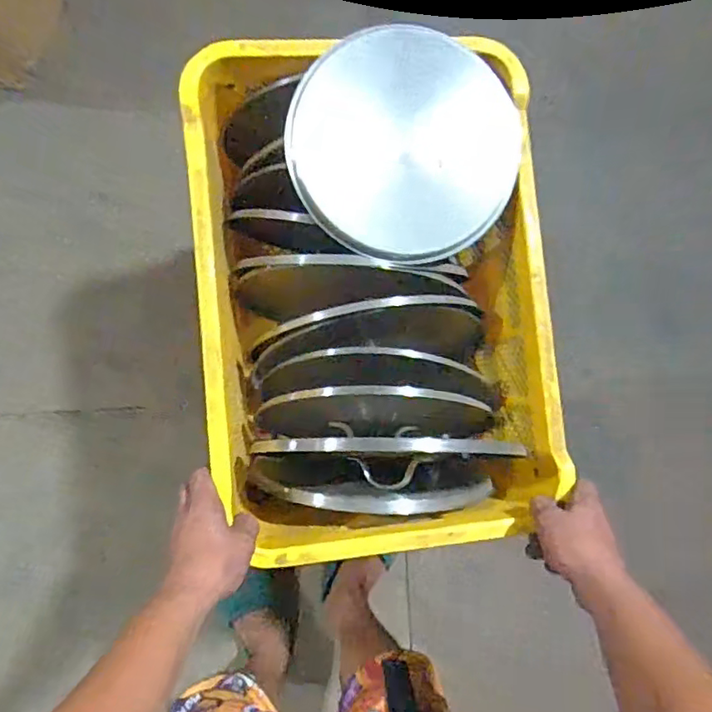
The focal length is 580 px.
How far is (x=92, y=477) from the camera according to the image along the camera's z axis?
4.233ft

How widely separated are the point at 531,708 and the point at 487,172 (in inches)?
40.94

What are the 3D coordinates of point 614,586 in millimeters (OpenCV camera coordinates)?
(201, 180, 453)

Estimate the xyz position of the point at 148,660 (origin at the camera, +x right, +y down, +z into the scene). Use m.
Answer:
(-0.143, 0.211, 0.401)

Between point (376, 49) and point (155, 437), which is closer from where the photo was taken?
point (376, 49)

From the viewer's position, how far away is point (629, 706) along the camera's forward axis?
1.344 feet

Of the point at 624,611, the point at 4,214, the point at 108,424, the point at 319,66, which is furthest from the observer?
the point at 108,424

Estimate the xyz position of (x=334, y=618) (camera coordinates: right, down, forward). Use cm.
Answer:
(-4.2, 52.4, 115.7)

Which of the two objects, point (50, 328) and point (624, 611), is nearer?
point (624, 611)

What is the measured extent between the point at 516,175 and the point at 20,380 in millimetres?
1078

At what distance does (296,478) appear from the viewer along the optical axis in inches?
27.60

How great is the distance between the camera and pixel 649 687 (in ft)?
1.31

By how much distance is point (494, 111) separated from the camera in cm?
61.9

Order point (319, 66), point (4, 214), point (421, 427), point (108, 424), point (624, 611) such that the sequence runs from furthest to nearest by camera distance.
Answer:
point (108, 424) > point (4, 214) > point (421, 427) > point (319, 66) > point (624, 611)

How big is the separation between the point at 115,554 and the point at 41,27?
1.08m

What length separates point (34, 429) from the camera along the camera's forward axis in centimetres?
122.6

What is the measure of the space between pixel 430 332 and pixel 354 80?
29.4 cm

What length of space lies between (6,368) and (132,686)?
1.01 m

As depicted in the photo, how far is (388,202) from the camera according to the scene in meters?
0.64

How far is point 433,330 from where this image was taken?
2.333ft

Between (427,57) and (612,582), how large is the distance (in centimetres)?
53.0

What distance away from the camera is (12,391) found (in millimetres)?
1205

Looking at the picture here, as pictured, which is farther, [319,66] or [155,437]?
[155,437]
